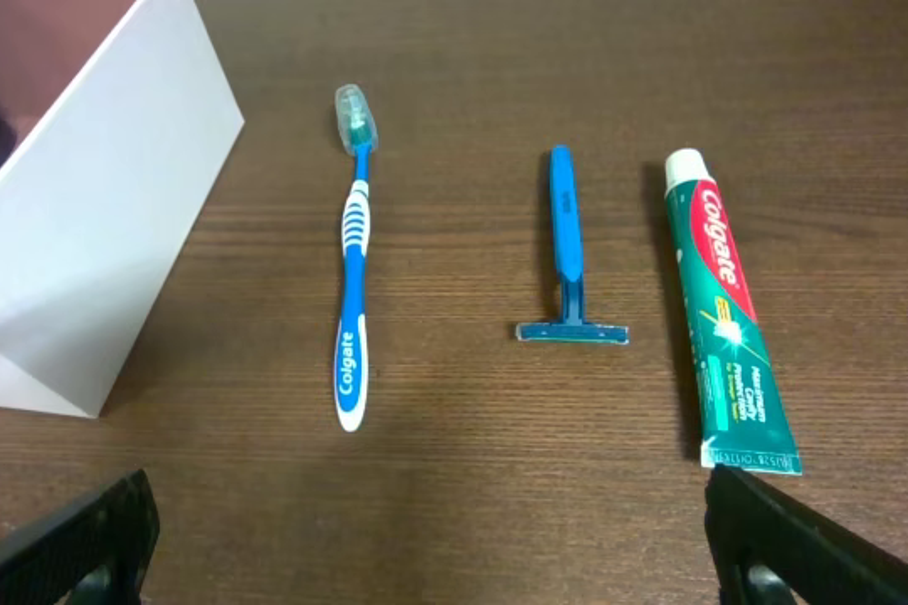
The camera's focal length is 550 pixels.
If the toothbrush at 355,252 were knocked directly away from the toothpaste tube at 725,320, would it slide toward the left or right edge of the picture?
Left.

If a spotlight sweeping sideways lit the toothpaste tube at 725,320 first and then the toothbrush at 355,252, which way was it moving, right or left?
Left.

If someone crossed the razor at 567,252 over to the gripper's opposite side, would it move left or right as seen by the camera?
Left.

